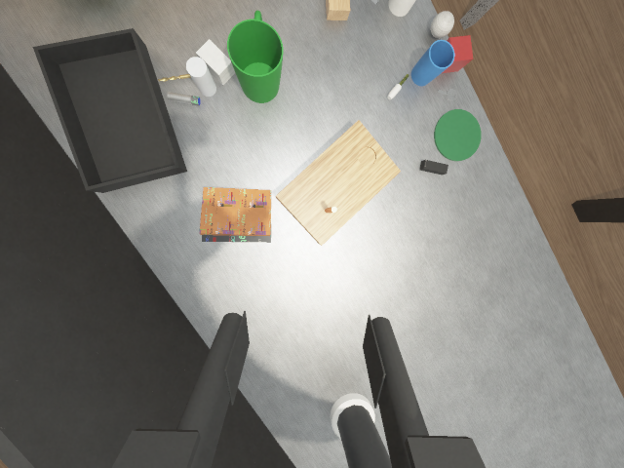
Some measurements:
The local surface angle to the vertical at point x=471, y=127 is 90 degrees.
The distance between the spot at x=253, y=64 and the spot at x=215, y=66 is 6.8cm.
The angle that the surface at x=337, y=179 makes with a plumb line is 90 degrees.
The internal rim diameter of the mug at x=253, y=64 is 7.5cm.
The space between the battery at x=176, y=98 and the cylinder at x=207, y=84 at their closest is 0.9cm.
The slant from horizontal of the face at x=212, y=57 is 0 degrees.
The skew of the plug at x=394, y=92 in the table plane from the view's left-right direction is 50 degrees.
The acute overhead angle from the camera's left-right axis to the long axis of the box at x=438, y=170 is 10 degrees.
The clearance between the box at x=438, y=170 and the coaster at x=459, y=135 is 1.7cm.
